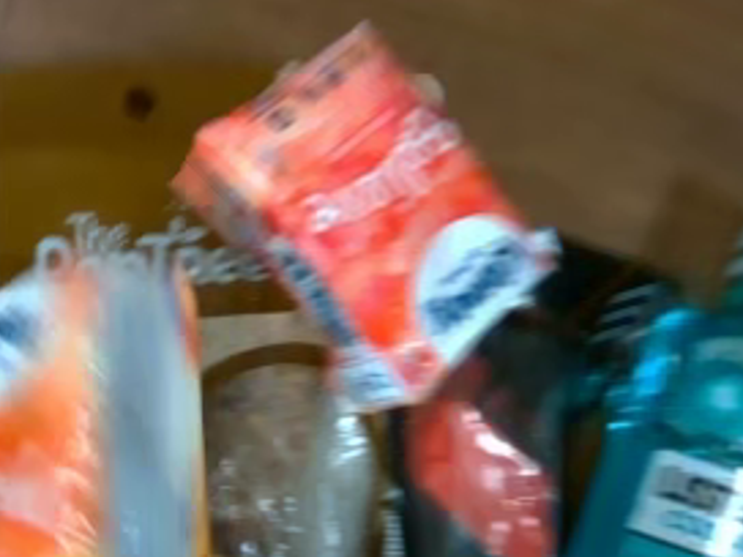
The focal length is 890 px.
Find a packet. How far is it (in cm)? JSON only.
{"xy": [334, 176], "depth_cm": 18.9}
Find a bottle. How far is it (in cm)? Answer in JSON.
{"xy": [736, 421], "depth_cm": 24.0}
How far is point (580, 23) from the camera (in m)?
0.252
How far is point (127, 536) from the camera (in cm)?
17.7
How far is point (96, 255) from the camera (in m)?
0.201
